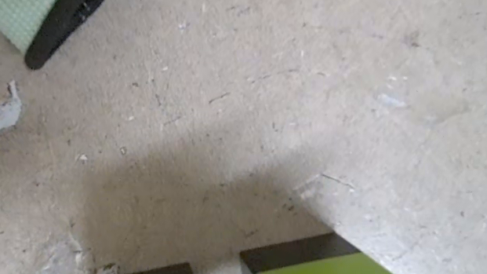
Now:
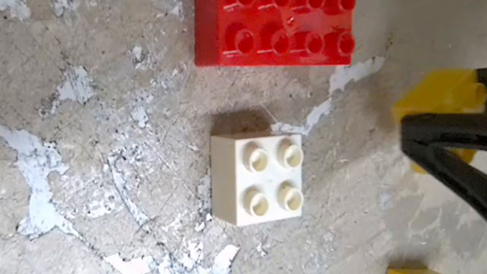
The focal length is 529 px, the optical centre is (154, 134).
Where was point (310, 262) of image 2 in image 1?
out of view
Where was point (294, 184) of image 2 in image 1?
out of view
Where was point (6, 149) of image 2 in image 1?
out of view
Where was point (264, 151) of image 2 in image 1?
out of view
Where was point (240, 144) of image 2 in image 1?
out of view
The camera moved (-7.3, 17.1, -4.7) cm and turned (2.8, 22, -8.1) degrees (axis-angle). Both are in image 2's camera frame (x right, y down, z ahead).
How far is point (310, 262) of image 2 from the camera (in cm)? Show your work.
Same point in image 1: out of view, so can't triangulate
Depth: about 24.4 cm
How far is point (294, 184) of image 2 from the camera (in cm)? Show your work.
Same point in image 1: out of view, so can't triangulate
Depth: about 21.3 cm
